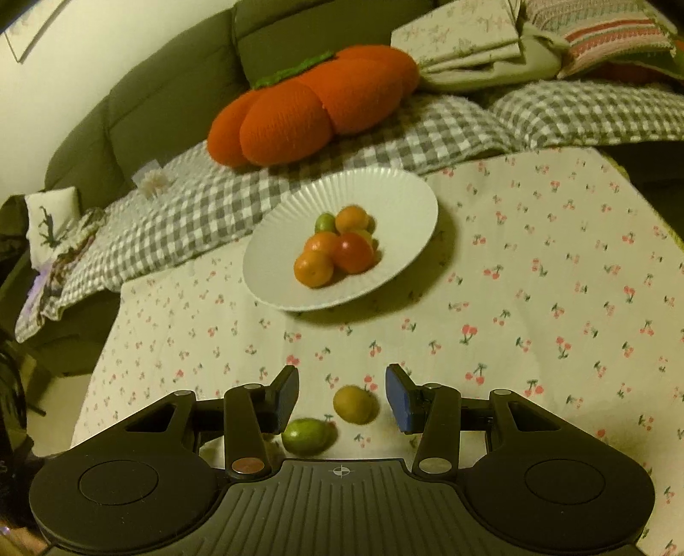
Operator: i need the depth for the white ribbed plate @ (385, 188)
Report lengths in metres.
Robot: 0.346 m.
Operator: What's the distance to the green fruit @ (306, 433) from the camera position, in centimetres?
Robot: 20.7 cm.
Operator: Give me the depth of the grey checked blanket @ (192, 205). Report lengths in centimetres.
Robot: 46.3 cm.
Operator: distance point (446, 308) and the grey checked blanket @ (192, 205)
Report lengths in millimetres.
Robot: 421 mm.
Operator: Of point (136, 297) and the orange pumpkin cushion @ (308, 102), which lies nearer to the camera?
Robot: The orange pumpkin cushion @ (308, 102).
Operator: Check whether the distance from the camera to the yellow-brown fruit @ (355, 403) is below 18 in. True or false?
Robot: True.
